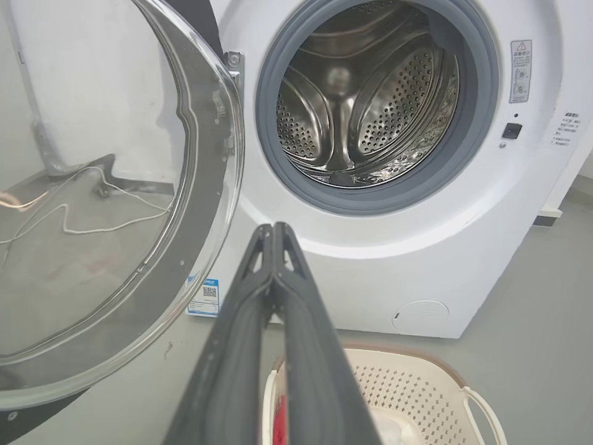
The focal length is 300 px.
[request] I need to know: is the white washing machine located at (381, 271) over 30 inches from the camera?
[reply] nope
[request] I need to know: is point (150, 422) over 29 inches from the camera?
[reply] nope
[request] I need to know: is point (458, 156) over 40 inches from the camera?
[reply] nope
